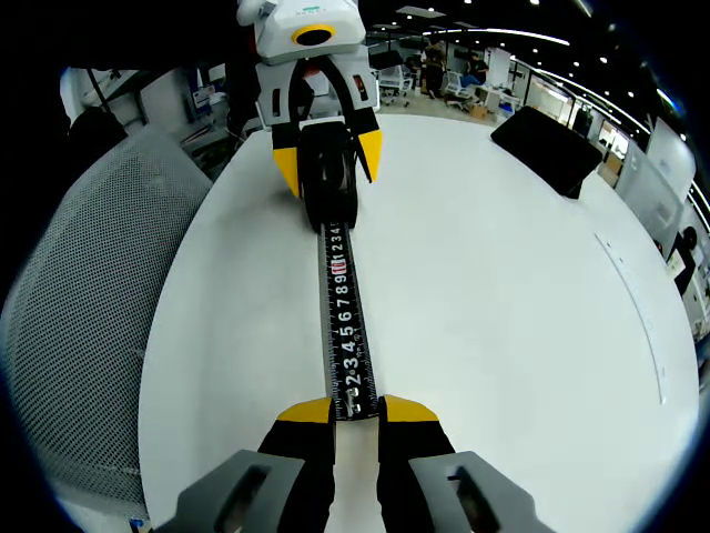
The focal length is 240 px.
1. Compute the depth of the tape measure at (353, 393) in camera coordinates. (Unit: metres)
0.115 m
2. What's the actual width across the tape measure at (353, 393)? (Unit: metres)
0.026 m
